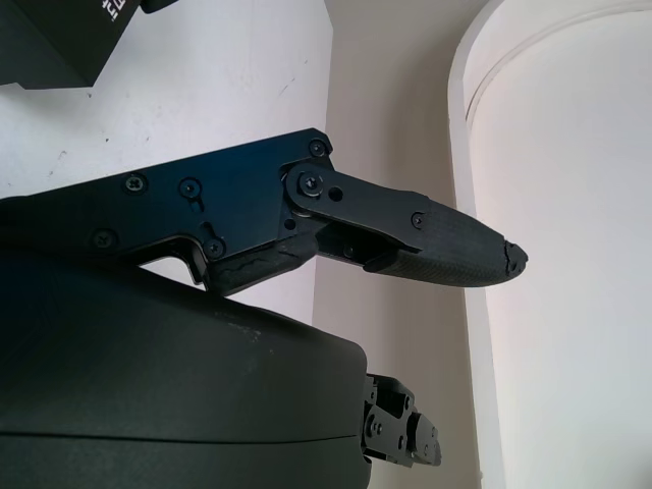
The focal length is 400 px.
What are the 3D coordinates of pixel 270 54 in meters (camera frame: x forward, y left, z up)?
(0.585, 0.094, 0.280)

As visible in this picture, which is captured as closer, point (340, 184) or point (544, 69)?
point (340, 184)

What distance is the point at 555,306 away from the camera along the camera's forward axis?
58.3 centimetres

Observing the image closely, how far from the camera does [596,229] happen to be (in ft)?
1.94

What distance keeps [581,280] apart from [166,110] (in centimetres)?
58.2

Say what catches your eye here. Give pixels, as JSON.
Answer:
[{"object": "box", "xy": [61, 30]}]

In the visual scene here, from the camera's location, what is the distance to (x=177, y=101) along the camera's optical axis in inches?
14.39

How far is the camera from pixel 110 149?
0.937ft

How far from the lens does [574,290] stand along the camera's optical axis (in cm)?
57.9

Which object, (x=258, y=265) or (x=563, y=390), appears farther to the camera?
(x=563, y=390)

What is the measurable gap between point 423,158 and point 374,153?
99 millimetres

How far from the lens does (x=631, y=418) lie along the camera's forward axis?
51.3 centimetres

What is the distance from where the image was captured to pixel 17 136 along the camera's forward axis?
22.0 centimetres

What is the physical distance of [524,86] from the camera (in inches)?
27.61

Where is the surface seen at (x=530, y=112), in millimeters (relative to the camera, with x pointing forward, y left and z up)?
(685, -337, 229)

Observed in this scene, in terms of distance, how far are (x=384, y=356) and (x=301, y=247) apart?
22.88 inches

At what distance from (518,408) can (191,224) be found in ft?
2.02

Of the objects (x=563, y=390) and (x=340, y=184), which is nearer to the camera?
(x=340, y=184)
